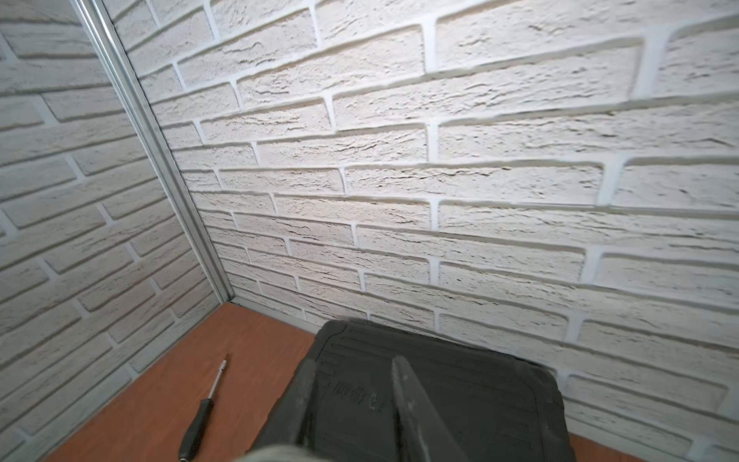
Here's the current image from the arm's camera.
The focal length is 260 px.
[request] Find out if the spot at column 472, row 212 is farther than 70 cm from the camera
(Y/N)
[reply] N
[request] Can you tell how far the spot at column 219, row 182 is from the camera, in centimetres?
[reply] 55.4
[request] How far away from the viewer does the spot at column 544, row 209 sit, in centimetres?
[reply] 27.4
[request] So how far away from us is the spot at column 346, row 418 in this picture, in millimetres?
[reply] 349
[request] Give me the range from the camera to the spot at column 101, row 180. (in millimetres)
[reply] 525
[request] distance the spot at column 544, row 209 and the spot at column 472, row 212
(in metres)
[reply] 0.070
